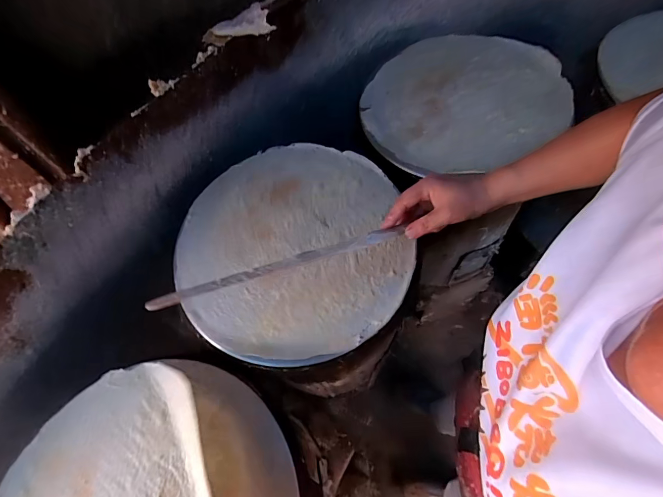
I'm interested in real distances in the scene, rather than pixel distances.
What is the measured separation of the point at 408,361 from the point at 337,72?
92.1cm

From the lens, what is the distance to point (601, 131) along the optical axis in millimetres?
402

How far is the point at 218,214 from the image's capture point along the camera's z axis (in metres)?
0.609

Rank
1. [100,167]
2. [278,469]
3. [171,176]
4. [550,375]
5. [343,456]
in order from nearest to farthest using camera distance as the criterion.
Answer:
1. [550,375]
2. [278,469]
3. [100,167]
4. [171,176]
5. [343,456]

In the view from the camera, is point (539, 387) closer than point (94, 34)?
Yes

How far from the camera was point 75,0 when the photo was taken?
0.962 m

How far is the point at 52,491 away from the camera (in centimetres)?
45.0

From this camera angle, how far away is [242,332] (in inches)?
20.68

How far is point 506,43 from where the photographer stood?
741mm

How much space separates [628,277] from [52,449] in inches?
25.18

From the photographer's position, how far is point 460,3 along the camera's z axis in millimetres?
877

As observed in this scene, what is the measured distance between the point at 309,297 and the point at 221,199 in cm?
23.4

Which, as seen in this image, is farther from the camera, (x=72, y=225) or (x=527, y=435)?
(x=72, y=225)

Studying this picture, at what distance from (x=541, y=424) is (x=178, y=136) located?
0.650 meters

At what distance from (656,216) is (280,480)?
454 millimetres

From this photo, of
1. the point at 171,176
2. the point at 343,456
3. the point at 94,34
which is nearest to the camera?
the point at 171,176

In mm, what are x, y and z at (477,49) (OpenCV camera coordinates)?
(293, -400, 743)

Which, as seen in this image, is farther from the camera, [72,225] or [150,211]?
[150,211]

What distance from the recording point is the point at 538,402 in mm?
276

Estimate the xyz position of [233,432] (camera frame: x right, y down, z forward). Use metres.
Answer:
(-0.125, 0.235, 0.472)

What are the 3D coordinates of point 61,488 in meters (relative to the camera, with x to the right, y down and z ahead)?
(-0.328, 0.293, 0.450)

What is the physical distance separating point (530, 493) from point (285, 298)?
35.9 cm

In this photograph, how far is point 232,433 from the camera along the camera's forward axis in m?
0.471
